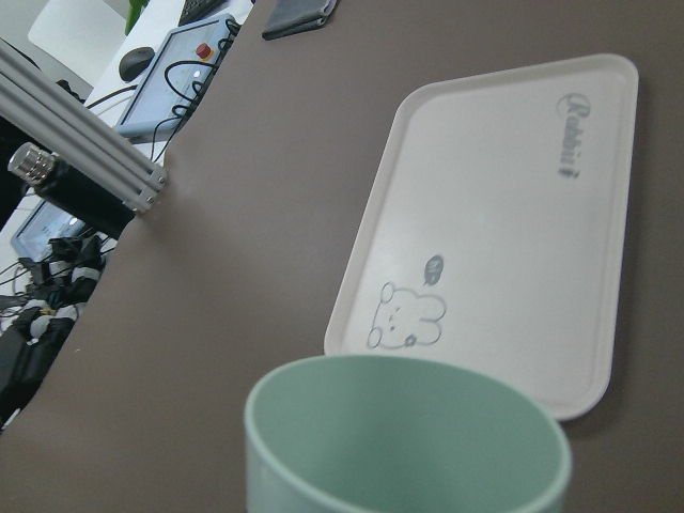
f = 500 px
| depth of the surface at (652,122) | 0.390 m |
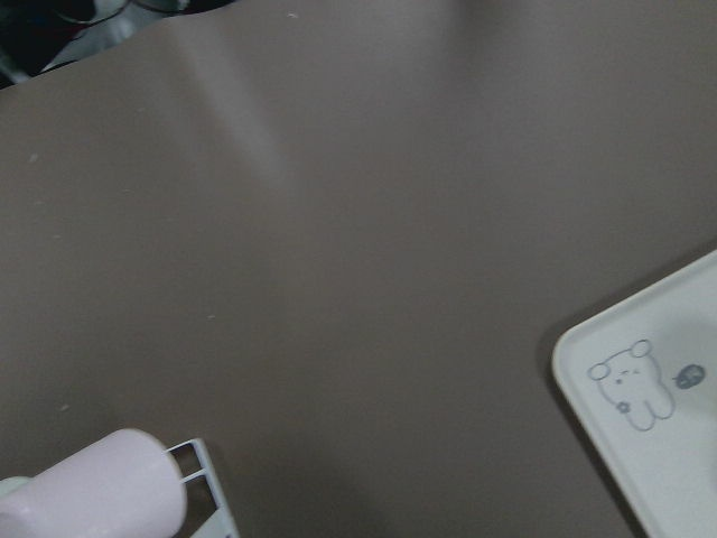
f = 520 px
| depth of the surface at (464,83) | 0.468 m |
